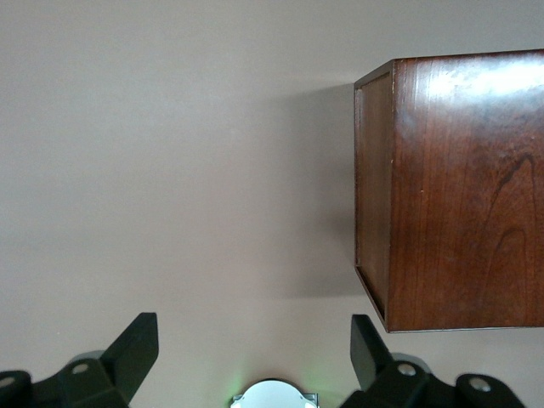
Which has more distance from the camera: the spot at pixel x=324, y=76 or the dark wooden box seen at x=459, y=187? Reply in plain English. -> Of the dark wooden box seen at x=459, y=187 and the spot at pixel x=324, y=76, the more distant from the viewpoint is the spot at pixel x=324, y=76.
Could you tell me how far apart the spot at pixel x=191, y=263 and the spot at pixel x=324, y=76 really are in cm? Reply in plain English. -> Measured point to point, the spot at pixel x=191, y=263 and the spot at pixel x=324, y=76 are 42.9 centimetres apart.
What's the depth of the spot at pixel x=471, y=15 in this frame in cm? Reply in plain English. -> The spot at pixel x=471, y=15 lies at roughly 53.8 centimetres from the camera.
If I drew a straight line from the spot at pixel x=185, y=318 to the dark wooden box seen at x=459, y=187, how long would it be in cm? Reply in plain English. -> The segment joining the spot at pixel x=185, y=318 and the dark wooden box seen at x=459, y=187 has a length of 56.1 centimetres.
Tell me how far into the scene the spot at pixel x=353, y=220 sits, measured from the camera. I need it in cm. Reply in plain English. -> The spot at pixel x=353, y=220 appears at a camera distance of 62.4 centimetres.
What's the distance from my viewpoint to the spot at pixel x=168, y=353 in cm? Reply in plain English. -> The depth of the spot at pixel x=168, y=353 is 70.5 centimetres.
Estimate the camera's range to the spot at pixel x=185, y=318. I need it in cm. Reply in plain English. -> The estimated depth of the spot at pixel x=185, y=318 from the camera is 68.4 centimetres.
